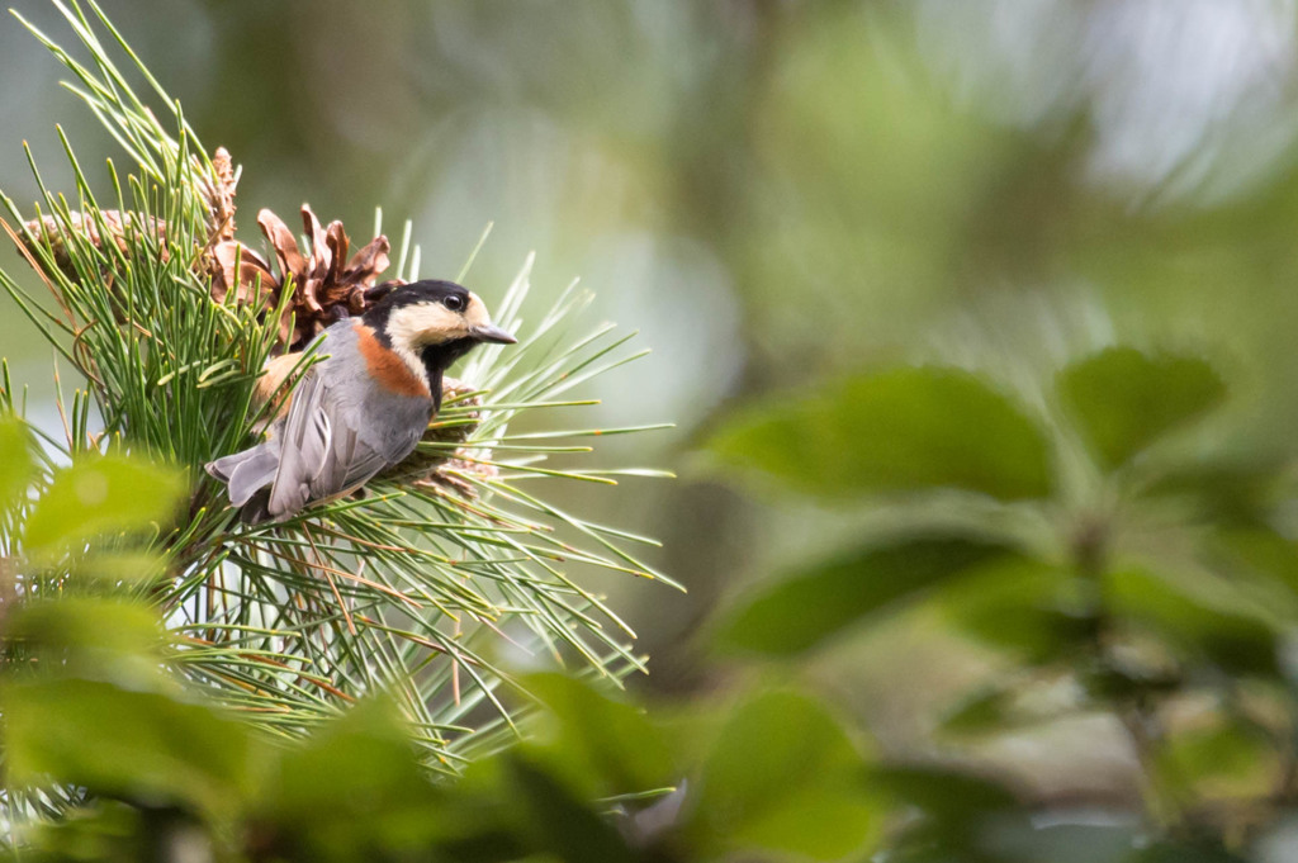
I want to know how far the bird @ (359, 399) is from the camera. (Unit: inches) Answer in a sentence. The range from the camera to the bird @ (359, 399) is 17.1 in.
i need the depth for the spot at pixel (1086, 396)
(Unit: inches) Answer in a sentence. As far as I can tell, the spot at pixel (1086, 396) is 11.2 in from the camera.
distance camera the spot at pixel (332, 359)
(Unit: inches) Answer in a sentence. The distance between the lens and the spot at pixel (332, 359) is 17.8 in.
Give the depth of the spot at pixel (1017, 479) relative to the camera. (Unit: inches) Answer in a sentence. The spot at pixel (1017, 479) has a depth from the camera of 11.2 in.
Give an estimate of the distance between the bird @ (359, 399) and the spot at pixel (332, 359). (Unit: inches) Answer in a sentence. The estimated distance from the spot at pixel (332, 359) to the bird @ (359, 399) is 1.0 in.
